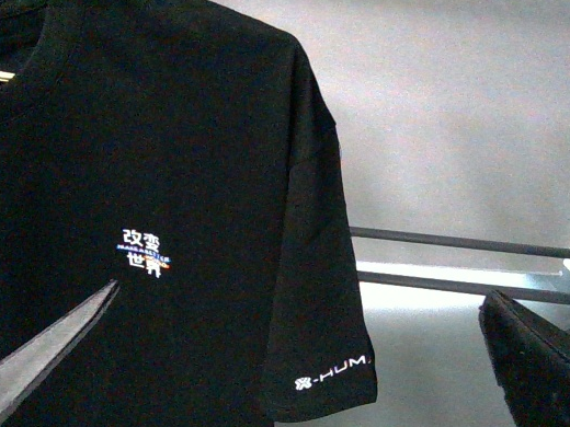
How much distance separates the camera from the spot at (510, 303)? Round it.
approx. 4 in
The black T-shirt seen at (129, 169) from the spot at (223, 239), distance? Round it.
approx. 3 in
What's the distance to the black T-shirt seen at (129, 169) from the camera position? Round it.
approx. 12 in
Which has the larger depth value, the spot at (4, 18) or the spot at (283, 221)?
the spot at (283, 221)
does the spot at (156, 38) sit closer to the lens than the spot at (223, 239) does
yes
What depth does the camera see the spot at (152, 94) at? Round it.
approx. 11 in
